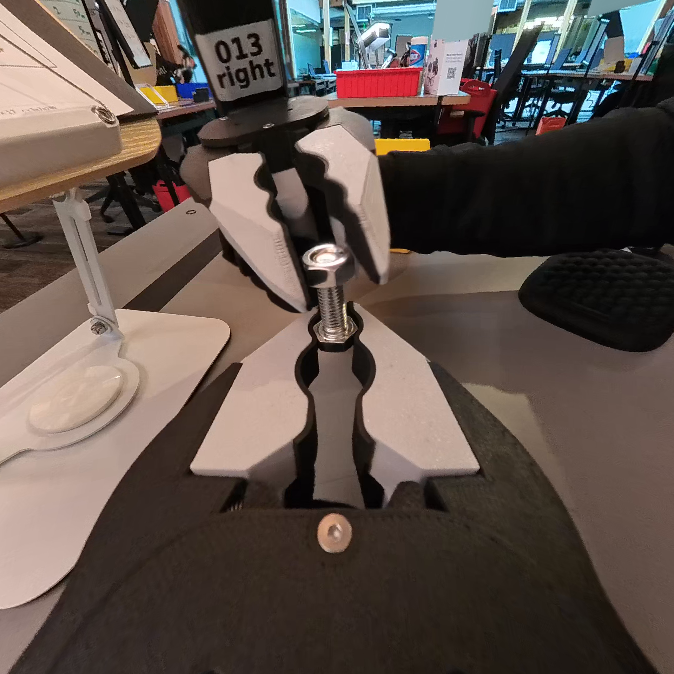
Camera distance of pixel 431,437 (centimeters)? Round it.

7 cm

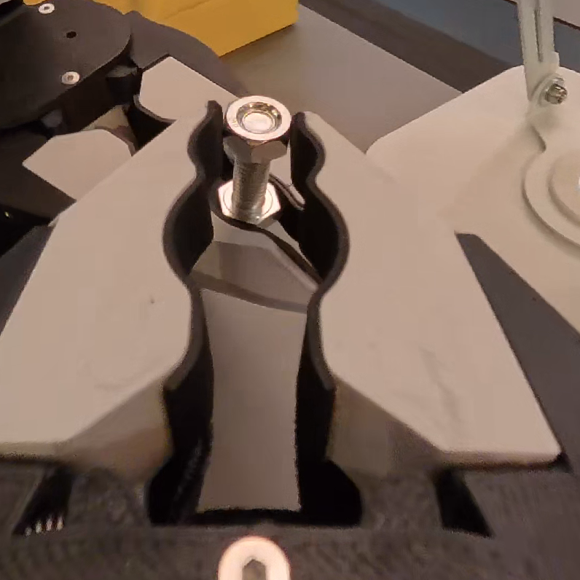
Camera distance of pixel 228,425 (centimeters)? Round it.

26 cm

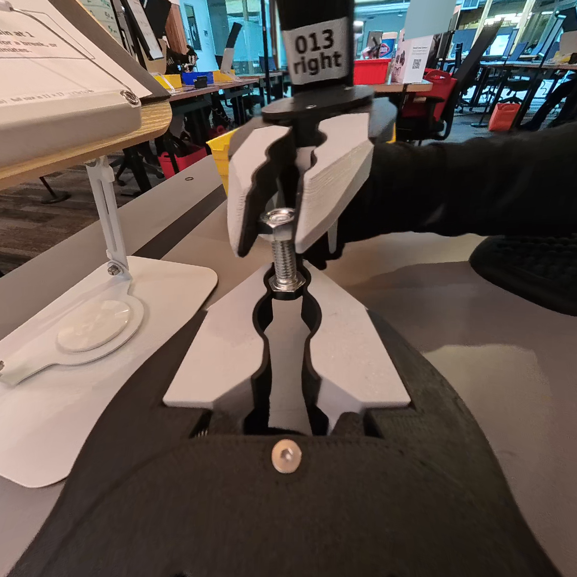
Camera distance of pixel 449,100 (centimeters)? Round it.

183 cm

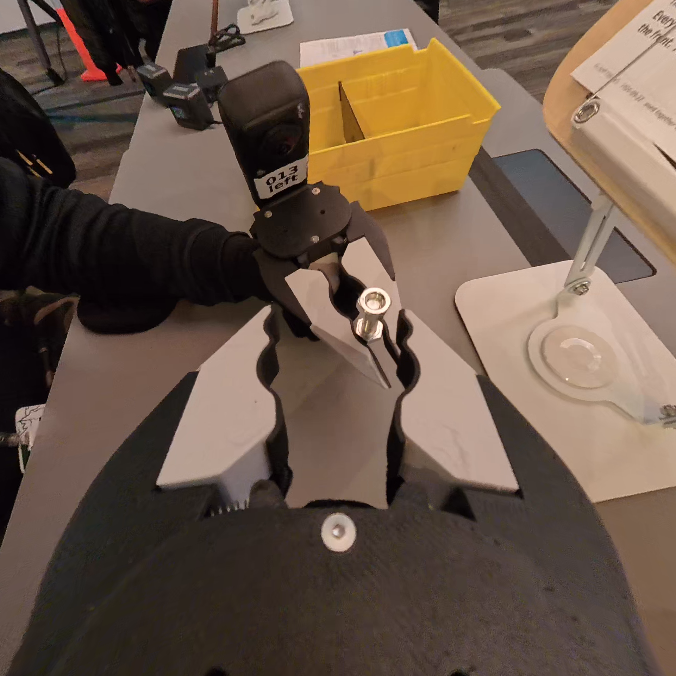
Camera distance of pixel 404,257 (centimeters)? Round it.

36 cm

